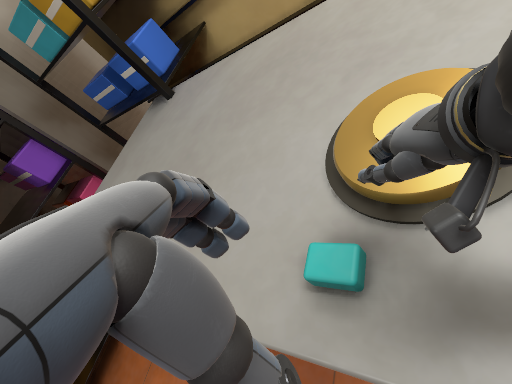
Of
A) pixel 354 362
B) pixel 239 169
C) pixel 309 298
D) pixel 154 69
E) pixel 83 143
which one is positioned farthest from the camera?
pixel 83 143

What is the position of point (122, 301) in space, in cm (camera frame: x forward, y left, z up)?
(6.3, 3.1, -2.5)

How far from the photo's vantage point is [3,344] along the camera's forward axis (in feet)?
0.128

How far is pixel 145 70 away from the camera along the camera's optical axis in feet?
4.351

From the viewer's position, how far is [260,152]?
0.694m

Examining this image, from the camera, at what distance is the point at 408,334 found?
0.319 meters

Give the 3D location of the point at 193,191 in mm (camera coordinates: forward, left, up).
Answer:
(130, 30, 0)

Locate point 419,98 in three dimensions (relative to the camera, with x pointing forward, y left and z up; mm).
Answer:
(424, -257, 147)

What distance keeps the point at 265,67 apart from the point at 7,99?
2575 millimetres

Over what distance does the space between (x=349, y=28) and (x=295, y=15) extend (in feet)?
2.830

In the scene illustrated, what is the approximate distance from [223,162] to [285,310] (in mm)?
464

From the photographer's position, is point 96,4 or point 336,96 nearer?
point 336,96

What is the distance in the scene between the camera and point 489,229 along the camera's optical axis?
1.074ft

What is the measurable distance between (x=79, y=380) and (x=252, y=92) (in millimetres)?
2119

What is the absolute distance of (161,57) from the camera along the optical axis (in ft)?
4.829

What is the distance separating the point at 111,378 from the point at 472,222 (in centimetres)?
244.7

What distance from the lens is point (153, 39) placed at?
1443 millimetres

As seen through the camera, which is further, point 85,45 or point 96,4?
point 85,45

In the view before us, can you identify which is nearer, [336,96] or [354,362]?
[354,362]

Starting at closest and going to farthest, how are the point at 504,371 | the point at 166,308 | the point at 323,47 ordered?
the point at 166,308, the point at 504,371, the point at 323,47

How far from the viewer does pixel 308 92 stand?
0.710 m

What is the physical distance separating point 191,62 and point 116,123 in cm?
150.9

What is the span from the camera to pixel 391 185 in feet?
1.286
